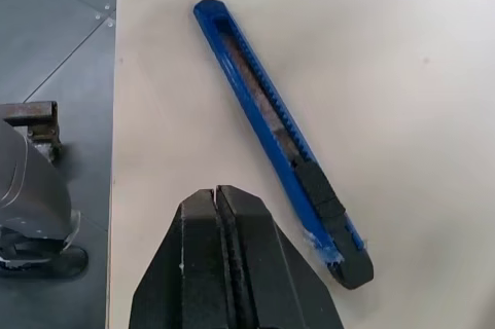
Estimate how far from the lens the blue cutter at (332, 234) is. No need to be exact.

About 13 cm.

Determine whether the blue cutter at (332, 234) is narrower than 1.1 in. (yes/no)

Yes.

